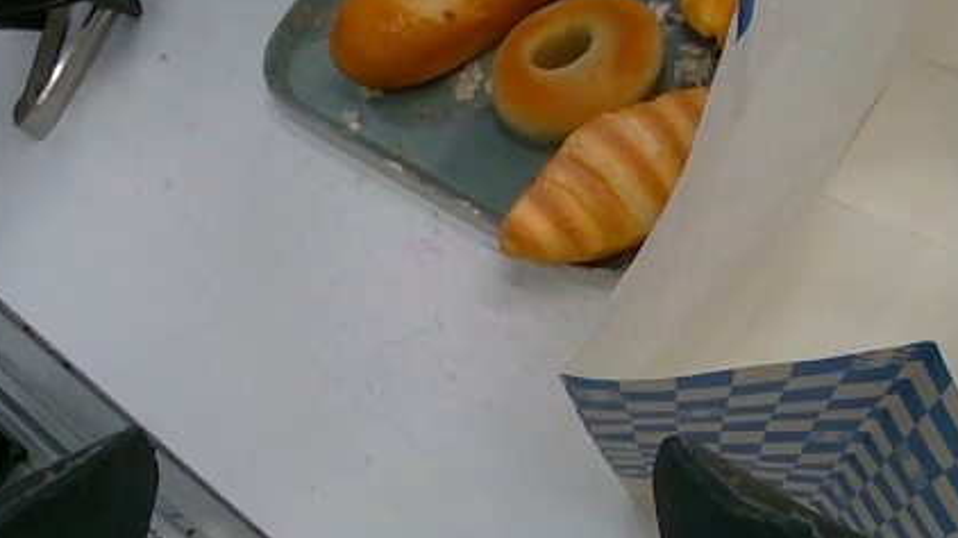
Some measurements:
> Pushing the paper bag at column 916, row 216 leftward: does that bring it nearer the image centre?
Yes
> In the camera image, with column numbers increasing leftward, does the donut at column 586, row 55 have a smaller or larger column number than the gripper?
Smaller
> Would cropping away the left half of this picture keep the part of the paper bag at column 916, row 216 in view?
Yes
